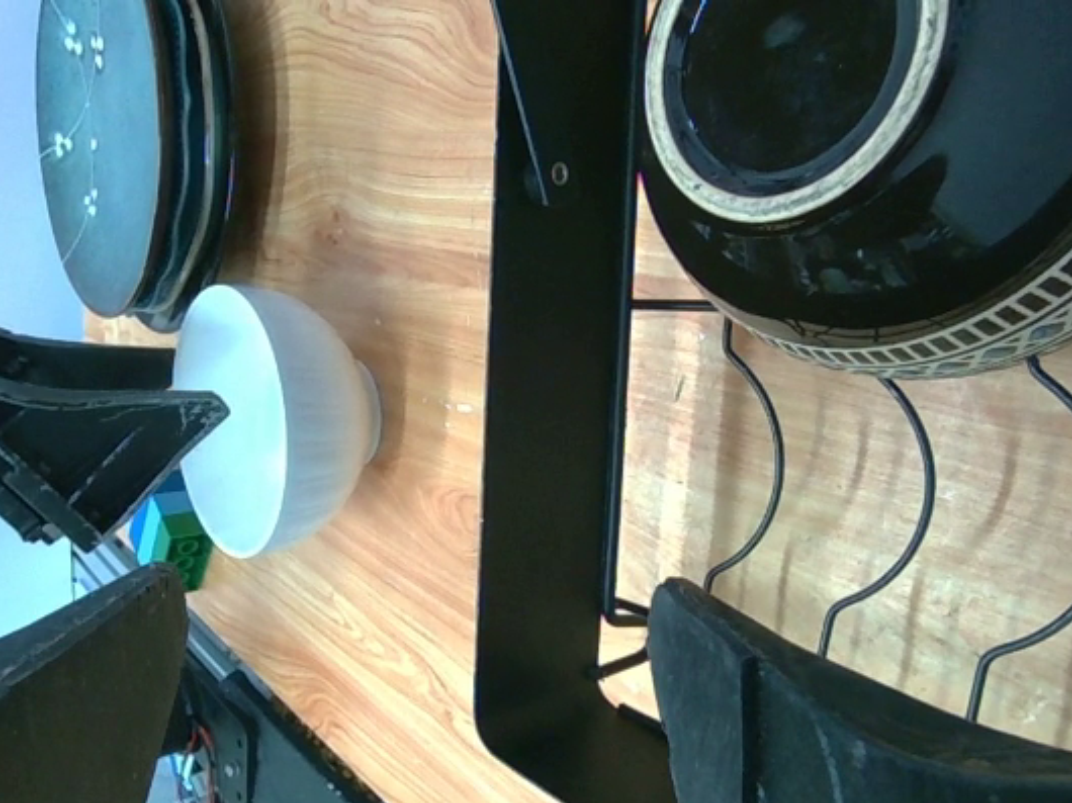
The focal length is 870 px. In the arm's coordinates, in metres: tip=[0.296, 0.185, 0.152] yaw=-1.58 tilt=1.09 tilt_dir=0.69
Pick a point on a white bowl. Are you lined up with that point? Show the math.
White bowl: pixel (276, 466)
Going straight down, the gripper lands at: (823, 503)
Gap right in the image ≈ -0.223 m
Gap up in the image ≈ -0.004 m
Image right, in the arm's axes = (cos(yaw), sin(yaw)) = (cos(-1.58), sin(-1.58)) = (-0.009, -1.000)
Image up, in the arm's axes = (-sin(yaw), cos(yaw)) = (1.000, -0.009)
Move = gap right · image right + gap up · image up = -0.223 · (-0.009, -1.000) + (-0.004) · (1.000, -0.009) = (-0.002, 0.223) m
Target = tip + move = (0.296, 0.185) + (-0.002, 0.223) = (0.294, 0.408) m
Length of the move = √((-0.002)² + 0.223²) = 0.223 m
Lined up (within 0.02 m)? 0.223 ≥ 0.02, so no
